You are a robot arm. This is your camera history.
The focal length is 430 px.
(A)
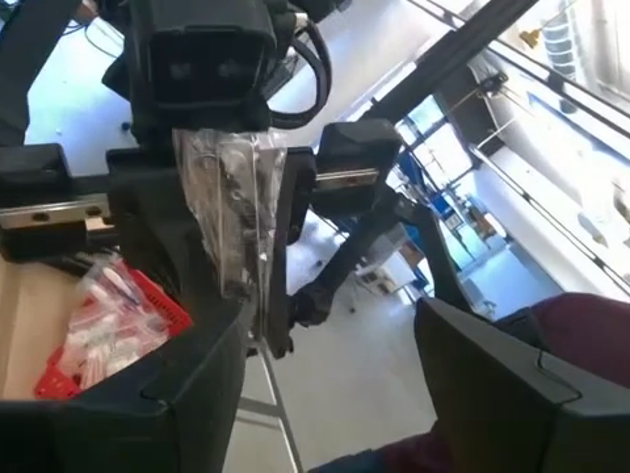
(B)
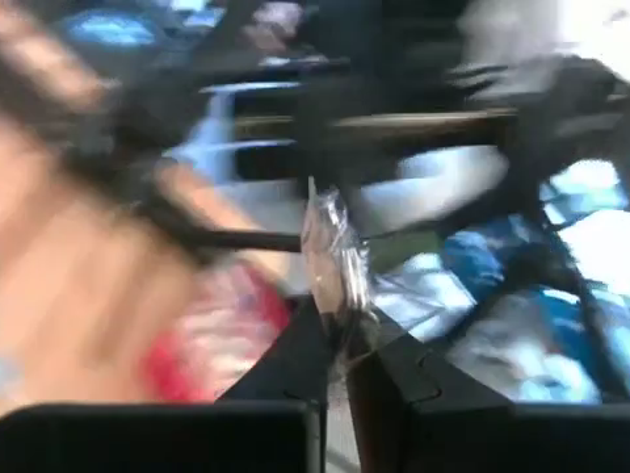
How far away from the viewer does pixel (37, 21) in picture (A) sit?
0.43m
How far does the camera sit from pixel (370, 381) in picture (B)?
0.07m
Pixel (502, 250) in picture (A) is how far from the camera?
5.14m
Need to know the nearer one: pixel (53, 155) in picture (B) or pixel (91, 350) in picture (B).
pixel (91, 350) in picture (B)
